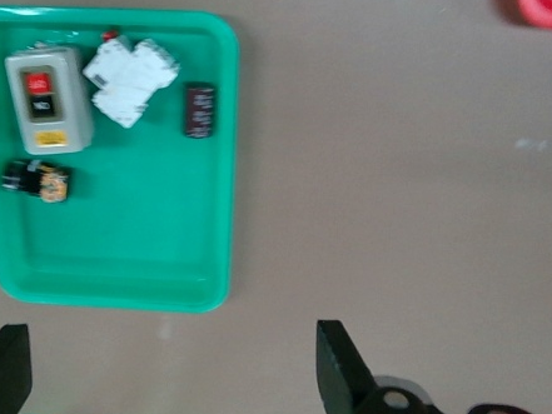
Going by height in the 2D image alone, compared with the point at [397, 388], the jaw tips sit higher.
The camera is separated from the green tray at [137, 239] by 555 millimetres.
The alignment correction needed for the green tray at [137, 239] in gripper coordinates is 70 millimetres to the left and 77 millimetres down.
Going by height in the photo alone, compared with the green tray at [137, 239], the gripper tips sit lower.
